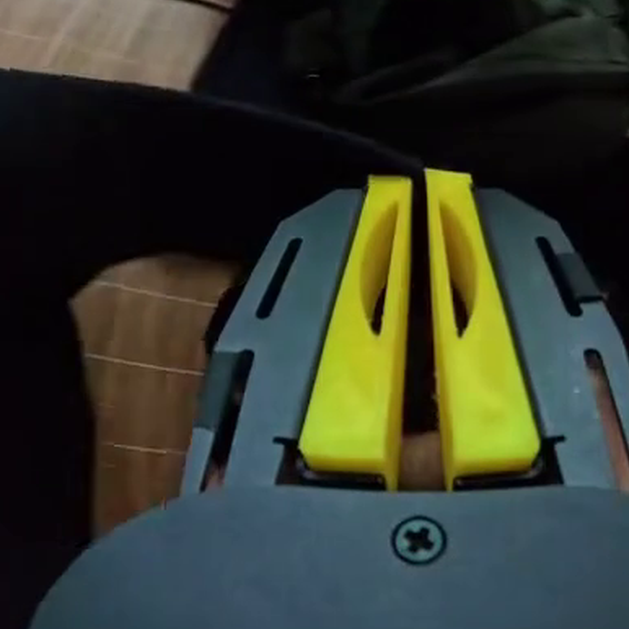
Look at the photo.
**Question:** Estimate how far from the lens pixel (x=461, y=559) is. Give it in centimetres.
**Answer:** 4.9 cm

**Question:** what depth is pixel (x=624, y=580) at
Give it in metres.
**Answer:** 0.042 m

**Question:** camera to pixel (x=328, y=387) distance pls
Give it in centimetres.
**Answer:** 7.5 cm

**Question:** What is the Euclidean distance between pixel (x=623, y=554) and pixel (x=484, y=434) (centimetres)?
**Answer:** 2.6 cm

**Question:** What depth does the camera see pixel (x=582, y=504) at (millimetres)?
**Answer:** 49 mm

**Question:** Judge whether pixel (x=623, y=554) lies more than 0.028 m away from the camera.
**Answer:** Yes

